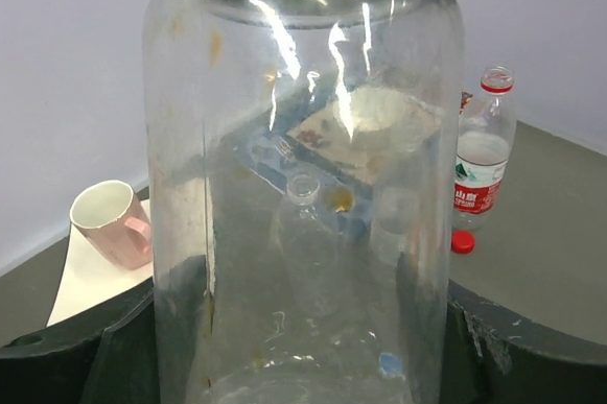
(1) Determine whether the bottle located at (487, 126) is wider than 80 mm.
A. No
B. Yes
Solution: A. No
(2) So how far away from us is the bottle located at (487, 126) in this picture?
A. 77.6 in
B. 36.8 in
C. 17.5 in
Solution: C. 17.5 in
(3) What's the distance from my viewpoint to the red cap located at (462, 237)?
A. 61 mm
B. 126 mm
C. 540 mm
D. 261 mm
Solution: C. 540 mm
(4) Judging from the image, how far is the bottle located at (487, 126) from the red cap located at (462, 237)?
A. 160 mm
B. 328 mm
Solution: A. 160 mm
